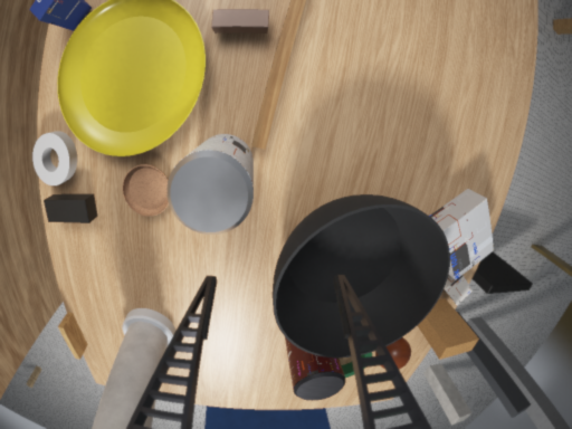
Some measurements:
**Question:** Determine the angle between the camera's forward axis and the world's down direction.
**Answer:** roughly 23°

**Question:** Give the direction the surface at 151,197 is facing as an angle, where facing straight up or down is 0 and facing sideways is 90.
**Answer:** roughly 0°

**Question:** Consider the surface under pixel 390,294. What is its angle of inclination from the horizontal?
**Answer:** roughly 68°

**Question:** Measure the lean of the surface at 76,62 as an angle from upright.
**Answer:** roughly 65°

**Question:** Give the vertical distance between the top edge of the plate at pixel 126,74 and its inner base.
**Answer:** roughly 1.8 centimetres

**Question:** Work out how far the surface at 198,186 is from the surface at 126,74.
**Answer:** roughly 19.0 centimetres

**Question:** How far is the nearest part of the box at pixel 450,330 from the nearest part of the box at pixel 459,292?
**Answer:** roughly 0.8 centimetres

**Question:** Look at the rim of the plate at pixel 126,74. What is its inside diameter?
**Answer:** roughly 18.6 centimetres

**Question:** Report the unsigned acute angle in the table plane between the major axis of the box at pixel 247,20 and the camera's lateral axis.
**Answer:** roughly 3°

